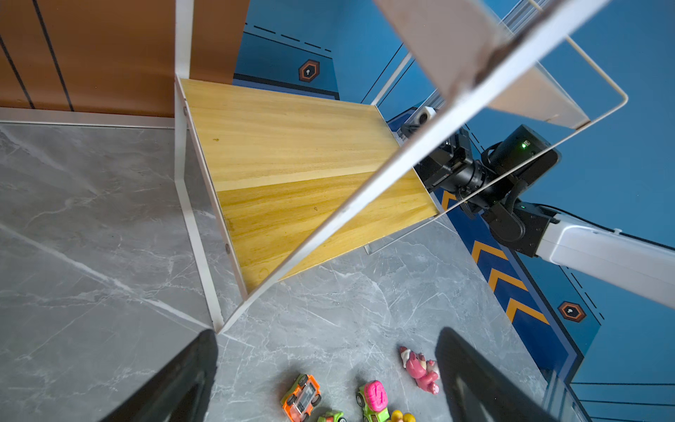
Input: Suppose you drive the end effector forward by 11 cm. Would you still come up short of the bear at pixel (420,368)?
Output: Yes
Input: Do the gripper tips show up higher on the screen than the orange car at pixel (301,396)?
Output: Yes
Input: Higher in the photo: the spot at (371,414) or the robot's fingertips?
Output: The robot's fingertips
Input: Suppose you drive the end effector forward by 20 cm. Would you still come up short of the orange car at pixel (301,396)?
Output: No
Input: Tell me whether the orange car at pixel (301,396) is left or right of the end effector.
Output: left
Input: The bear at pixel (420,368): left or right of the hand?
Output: right
